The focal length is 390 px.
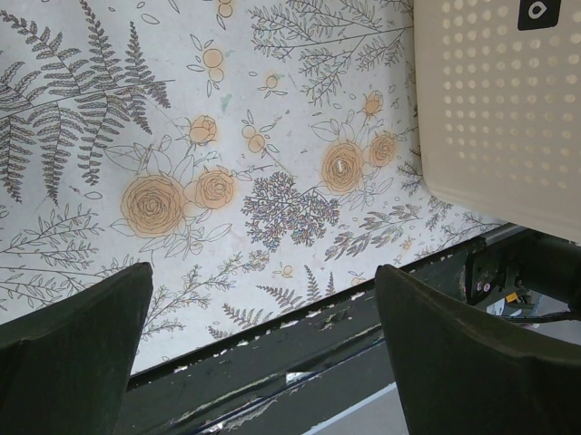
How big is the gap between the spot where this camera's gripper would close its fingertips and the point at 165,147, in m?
0.128

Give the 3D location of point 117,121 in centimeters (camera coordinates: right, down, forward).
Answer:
(-10.0, -5.5, 22.0)

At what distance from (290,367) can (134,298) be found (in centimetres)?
23.4

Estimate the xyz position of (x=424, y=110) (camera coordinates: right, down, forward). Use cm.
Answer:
(10.6, -8.5, 31.6)

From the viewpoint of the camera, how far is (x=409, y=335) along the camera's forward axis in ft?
0.379

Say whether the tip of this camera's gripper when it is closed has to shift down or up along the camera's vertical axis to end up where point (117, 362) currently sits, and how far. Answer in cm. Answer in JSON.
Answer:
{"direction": "down", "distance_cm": 2.4}

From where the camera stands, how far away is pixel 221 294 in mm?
282

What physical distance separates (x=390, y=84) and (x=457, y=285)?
0.758 feet

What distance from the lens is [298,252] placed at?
0.308 meters

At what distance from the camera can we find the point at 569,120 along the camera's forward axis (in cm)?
22.8

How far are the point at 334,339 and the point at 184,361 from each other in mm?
137

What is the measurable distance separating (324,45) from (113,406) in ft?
0.830

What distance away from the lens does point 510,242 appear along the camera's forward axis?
0.437 meters

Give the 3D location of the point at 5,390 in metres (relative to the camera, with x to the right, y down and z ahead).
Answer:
(-0.050, 0.030, 0.064)

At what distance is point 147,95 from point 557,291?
16.98 inches

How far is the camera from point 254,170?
272 millimetres

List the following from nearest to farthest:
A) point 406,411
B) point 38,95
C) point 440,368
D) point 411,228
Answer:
point 440,368
point 406,411
point 38,95
point 411,228

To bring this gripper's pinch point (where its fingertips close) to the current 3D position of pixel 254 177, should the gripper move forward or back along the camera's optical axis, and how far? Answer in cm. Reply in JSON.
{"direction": "forward", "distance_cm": 12.4}

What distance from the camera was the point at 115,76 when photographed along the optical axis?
0.214 metres

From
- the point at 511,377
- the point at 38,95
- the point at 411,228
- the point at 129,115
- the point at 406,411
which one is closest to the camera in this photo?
the point at 511,377

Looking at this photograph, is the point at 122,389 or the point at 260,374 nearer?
the point at 122,389

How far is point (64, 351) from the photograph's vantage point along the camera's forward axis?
0.273 feet

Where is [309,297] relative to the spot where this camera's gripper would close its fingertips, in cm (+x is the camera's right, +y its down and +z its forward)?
(2.5, 4.6, 17.7)

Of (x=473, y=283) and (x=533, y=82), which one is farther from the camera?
(x=473, y=283)

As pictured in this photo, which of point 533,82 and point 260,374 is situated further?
point 260,374

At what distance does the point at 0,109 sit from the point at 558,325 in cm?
62.9

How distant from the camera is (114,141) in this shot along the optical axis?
0.727ft
